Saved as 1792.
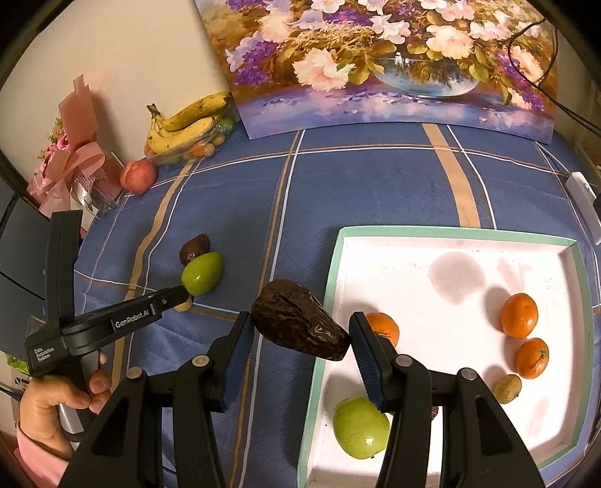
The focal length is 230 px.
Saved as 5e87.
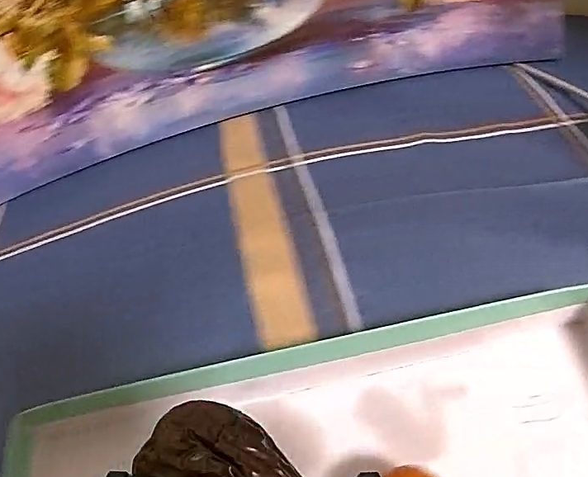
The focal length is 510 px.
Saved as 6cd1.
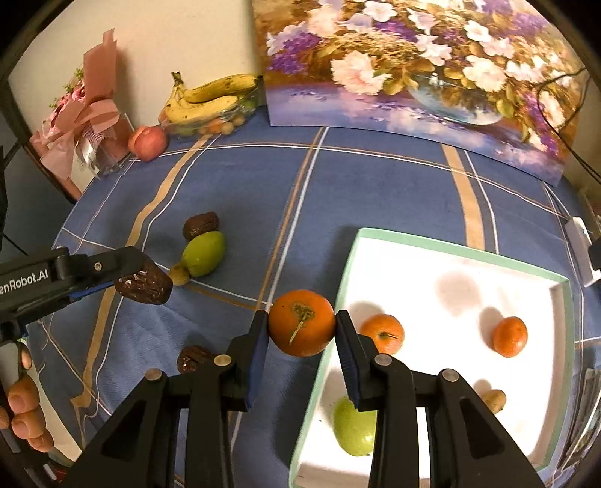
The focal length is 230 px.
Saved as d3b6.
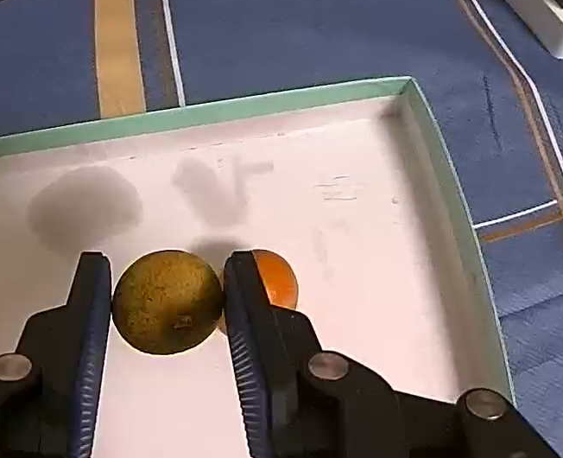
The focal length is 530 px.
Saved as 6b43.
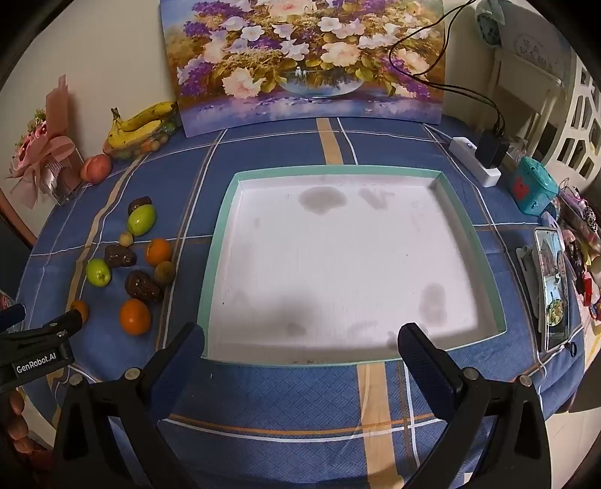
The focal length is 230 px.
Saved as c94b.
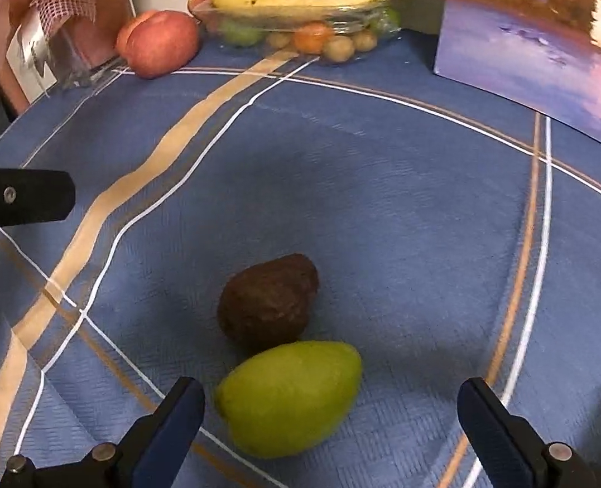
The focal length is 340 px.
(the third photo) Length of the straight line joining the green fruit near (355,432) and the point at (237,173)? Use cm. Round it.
31 cm

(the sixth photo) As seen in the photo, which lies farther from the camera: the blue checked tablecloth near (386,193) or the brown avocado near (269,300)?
The blue checked tablecloth

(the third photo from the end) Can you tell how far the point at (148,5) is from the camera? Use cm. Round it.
30 cm

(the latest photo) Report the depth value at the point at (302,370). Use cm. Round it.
10 cm

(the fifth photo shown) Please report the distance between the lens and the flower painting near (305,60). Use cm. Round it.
32 cm

